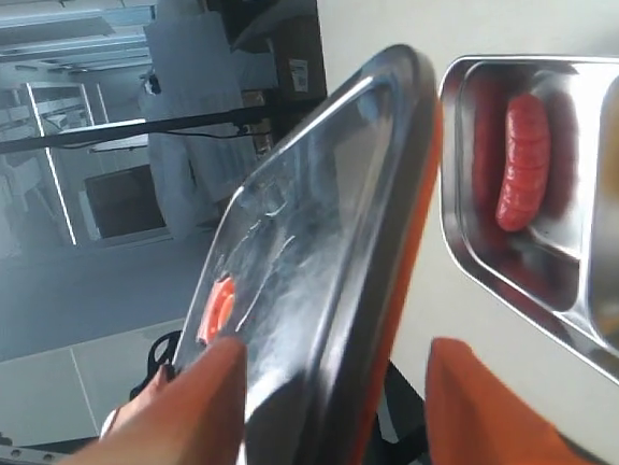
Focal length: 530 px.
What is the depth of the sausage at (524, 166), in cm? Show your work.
Actual span ≈ 9.5 cm
Edges: (518, 229), (532, 95)
Span in pixels = √((532 - 518)² + (229 - 95)²) = 135 px
Depth = focal length × actual span / span in pixels = 530 × 9.5 / 135 = 37.3 cm
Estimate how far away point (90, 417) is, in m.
1.672
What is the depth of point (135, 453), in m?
0.072
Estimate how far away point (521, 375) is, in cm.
46.7
